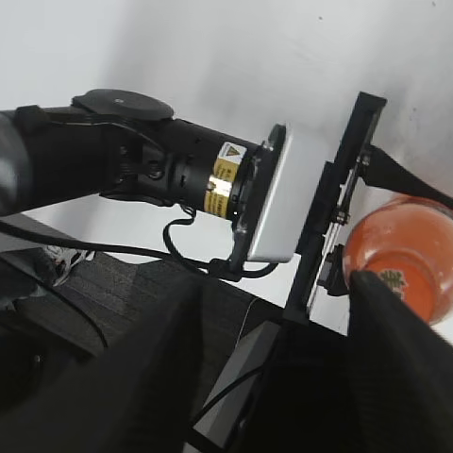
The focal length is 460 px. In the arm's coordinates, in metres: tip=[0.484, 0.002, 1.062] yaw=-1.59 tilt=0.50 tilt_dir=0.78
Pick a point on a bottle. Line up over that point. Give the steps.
Bottle: pixel (405, 260)
Where the gripper would land: (351, 245)
Gap right in the picture ≈ 0.027 m
Gap up in the picture ≈ 0.002 m
Picture right, in the arm's axes = (cos(yaw), sin(yaw)) = (cos(-1.59), sin(-1.59)) = (-0.019, -1.000)
Picture up, in the arm's axes = (-sin(yaw), cos(yaw)) = (1.000, -0.019)
Move = gap right × picture right + gap up × picture up = 0.027 × (-0.019, -1.000) + 0.002 × (1.000, -0.019) = (0.001, -0.027) m
Target = tip + move = (0.484, 0.002) + (0.001, -0.027) = (0.485, -0.025) m
Length of the move = √(0.001² + (-0.027)²) = 0.027 m
Lined up before moving (within 0.02 m)? 0.027 ≥ 0.02, so no
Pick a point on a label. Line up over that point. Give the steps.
Label: pixel (231, 155)
Where the gripper would land: (351, 245)
Gap right in the picture ≈ -0.093 m
Gap up in the picture ≈ 0.045 m
Picture right, in the arm's axes = (cos(yaw), sin(yaw)) = (cos(-1.59), sin(-1.59)) = (-0.019, -1.000)
Picture up, in the arm's axes = (-sin(yaw), cos(yaw)) = (1.000, -0.019)
Move = gap right × picture right + gap up × picture up = -0.093 × (-0.019, -1.000) + 0.045 × (1.000, -0.019) = (0.047, 0.092) m
Target = tip + move = (0.484, 0.002) + (0.047, 0.092) = (0.531, 0.094) m
Length of the move = √(0.047² + 0.092²) = 0.103 m
Lined up before moving (within 0.02 m)? 0.103 ≥ 0.02, so no
